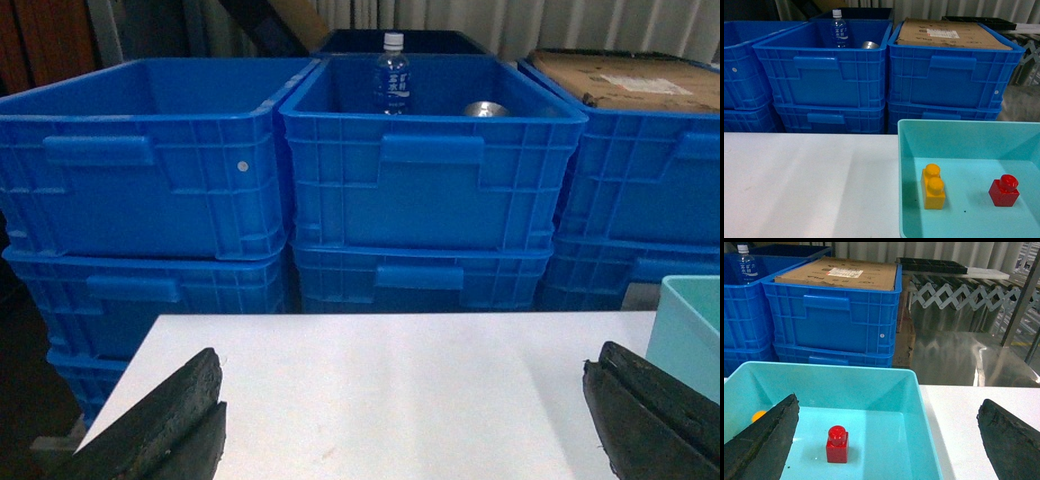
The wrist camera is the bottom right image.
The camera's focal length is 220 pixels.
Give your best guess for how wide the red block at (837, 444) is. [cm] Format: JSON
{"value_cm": 3.1}
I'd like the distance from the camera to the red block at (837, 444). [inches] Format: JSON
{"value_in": 12.7}
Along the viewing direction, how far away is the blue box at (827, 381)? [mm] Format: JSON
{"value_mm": 412}
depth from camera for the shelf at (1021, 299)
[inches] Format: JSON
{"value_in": 44.9}
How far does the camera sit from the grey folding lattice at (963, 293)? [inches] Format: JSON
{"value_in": 53.9}
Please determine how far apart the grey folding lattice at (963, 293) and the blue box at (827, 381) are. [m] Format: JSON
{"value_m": 1.247}
